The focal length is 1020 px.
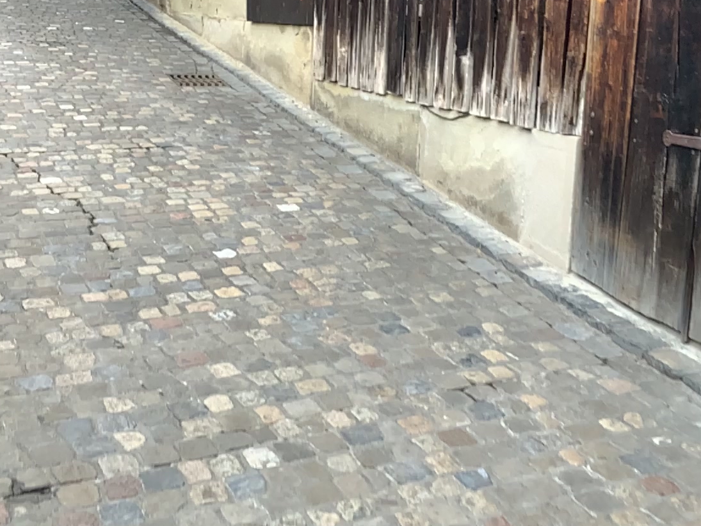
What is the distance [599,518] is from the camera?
99.6 inches

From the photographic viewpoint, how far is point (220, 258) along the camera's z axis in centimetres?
410

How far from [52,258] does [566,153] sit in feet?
6.75

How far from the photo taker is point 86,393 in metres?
2.94

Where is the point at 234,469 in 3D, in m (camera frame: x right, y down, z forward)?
(-0.29, 0.52, 2.62)

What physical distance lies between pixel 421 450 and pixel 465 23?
2.57 m

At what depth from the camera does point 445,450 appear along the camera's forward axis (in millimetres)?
2782

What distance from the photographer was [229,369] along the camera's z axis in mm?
3159

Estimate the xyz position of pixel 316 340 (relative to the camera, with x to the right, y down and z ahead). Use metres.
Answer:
(-0.11, 0.26, 3.42)

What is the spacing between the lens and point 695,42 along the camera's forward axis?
3334mm

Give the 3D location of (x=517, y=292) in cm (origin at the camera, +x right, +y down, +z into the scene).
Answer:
(64, 11, 398)

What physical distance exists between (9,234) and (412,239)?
172cm

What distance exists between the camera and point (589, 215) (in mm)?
3928

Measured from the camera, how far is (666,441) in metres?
2.92

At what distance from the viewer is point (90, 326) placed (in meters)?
3.39
